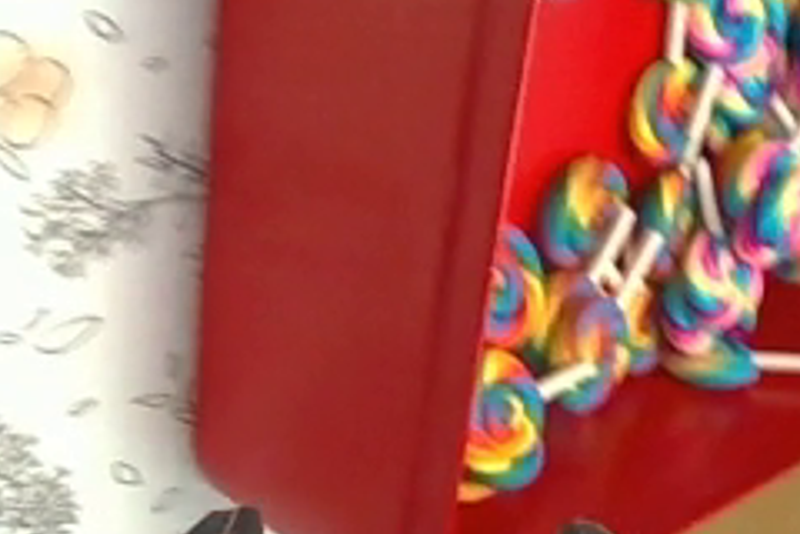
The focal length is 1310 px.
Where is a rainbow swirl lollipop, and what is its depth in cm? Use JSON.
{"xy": [505, 452], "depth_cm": 25.3}
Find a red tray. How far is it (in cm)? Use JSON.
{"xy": [401, 91], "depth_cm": 17.5}
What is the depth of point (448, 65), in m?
0.169
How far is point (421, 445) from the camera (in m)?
0.191
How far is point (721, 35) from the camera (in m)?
0.285
